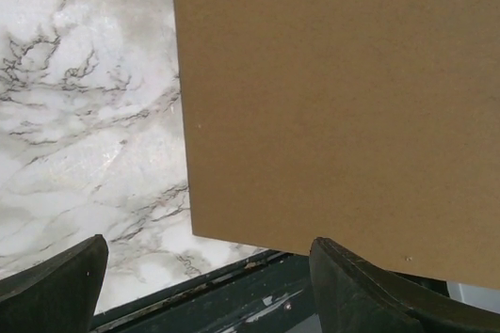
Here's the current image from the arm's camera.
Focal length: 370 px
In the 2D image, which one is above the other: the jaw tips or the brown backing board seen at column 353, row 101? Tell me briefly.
The brown backing board seen at column 353, row 101 appears above the jaw tips in the 2D image.
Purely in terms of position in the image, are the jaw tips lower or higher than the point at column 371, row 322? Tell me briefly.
The jaw tips are higher in the image.
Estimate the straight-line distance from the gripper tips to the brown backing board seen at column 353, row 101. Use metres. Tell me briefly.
Distance is 0.170 meters.
